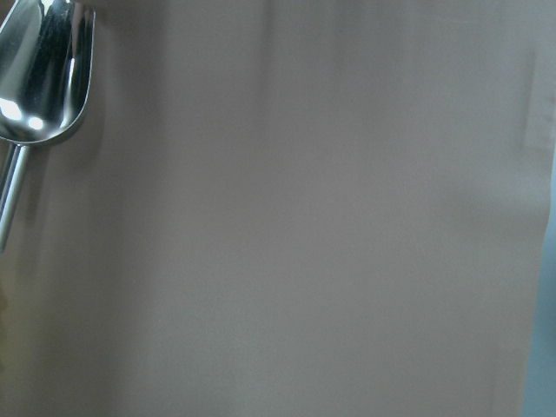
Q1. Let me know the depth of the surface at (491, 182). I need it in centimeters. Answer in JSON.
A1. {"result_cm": 41.0}

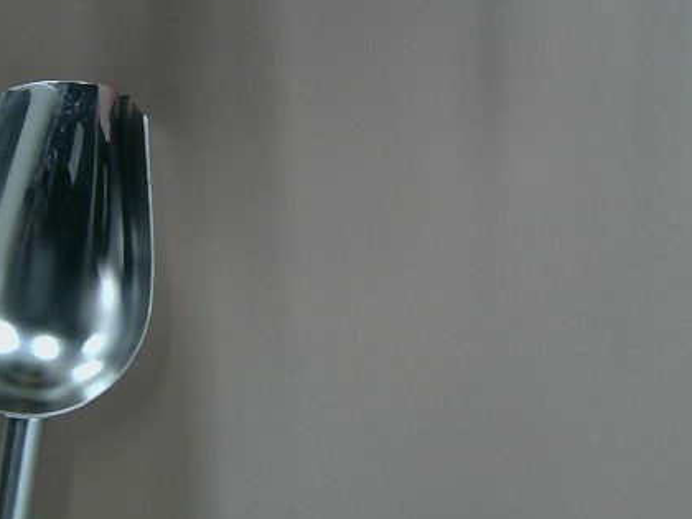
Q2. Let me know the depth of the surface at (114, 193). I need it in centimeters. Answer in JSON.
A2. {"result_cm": 33.3}

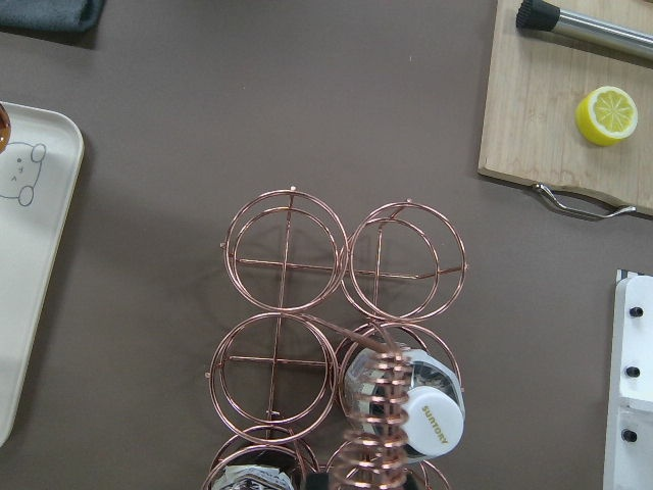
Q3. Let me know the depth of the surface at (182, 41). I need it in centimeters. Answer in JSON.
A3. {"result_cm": 47.1}

